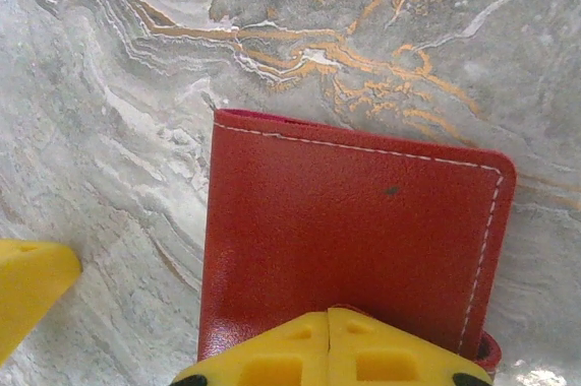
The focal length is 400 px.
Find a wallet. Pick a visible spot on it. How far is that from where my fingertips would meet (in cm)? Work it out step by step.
Where the fingertips would meet: pixel (329, 331), depth ~ 9.3 cm
Wallet: pixel (329, 216), depth ~ 9.1 cm
Forward = object depth - fingertip depth = 9.1 - 9.3 = -0.2 cm
Right of the fingertips ~ 0.0 cm
Down from the fingertips ~ -2.7 cm
Straight-line distance = sqrt(forward**2 + right**2 + down**2) = sqrt((-0.2)**2 + 0.0**2 + (-2.7)**2) = 2.7 cm
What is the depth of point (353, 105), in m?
0.103
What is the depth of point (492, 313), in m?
0.096
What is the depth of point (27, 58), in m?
0.153
